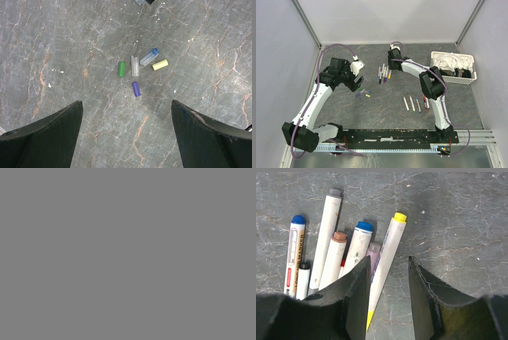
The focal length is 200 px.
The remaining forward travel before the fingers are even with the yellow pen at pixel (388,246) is 1.8 centimeters.
